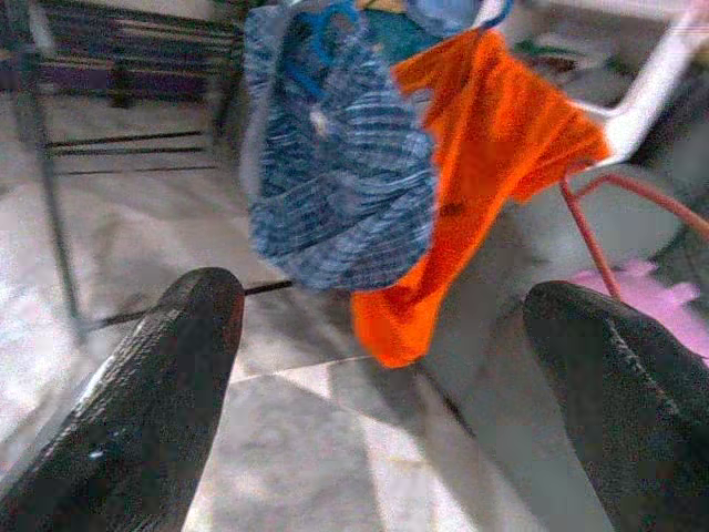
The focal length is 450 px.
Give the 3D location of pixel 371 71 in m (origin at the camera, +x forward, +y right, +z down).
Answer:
(0.464, 0.015, -0.202)

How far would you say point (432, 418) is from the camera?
99.9 cm

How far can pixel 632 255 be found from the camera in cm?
92.2

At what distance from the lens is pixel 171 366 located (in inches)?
2.55

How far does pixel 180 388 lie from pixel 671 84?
1.24m

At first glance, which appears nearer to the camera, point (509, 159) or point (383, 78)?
point (383, 78)

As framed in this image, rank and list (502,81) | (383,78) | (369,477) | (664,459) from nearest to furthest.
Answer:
(664,459), (383,78), (502,81), (369,477)

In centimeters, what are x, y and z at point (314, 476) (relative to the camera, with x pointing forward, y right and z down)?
(83.2, -8.0, 38.6)

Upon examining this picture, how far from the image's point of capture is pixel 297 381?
976mm

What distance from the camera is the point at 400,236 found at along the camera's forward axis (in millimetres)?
513

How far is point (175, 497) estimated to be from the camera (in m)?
0.07

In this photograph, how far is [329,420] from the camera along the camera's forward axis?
926 millimetres

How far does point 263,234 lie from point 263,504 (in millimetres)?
483

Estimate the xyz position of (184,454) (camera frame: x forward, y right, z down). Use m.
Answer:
(0.072, -0.028, 0.030)

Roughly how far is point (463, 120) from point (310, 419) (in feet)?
2.10

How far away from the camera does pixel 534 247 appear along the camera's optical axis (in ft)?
2.41

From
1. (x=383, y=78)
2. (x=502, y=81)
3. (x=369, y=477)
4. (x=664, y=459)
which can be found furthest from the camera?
(x=369, y=477)

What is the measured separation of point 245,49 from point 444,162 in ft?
0.99

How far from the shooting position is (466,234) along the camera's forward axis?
2.169 ft

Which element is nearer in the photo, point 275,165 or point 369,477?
point 275,165

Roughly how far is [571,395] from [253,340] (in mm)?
994

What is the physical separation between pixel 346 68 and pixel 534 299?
0.44 meters
